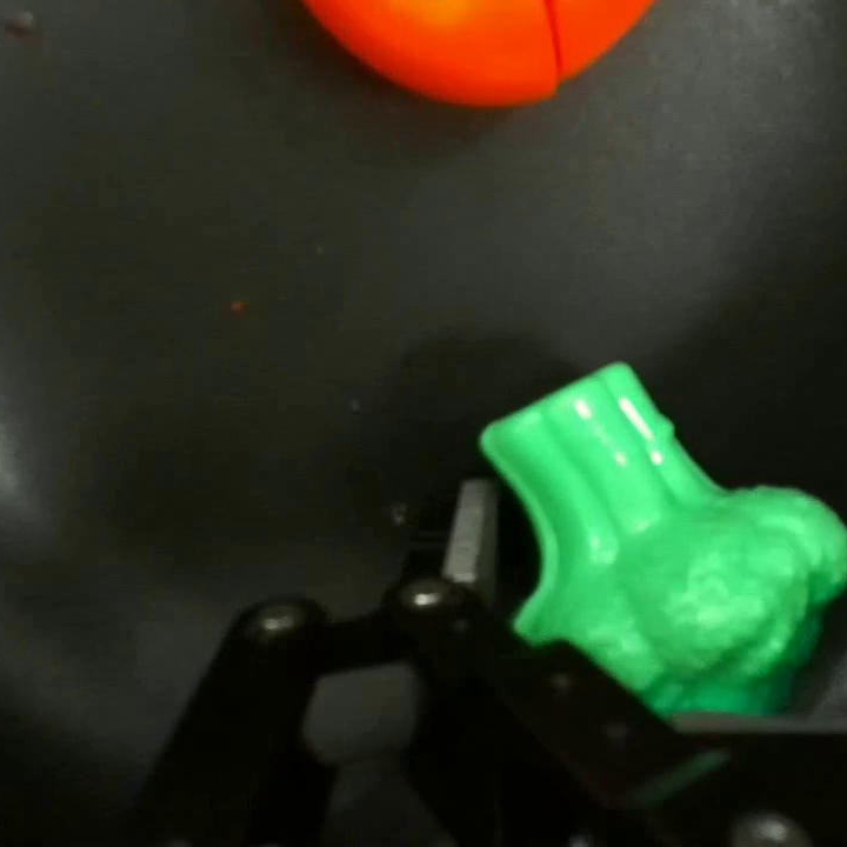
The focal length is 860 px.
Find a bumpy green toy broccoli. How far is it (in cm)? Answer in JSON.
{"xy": [697, 572], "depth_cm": 13.4}
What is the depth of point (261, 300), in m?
0.149
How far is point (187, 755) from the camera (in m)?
0.089
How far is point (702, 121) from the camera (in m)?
0.151
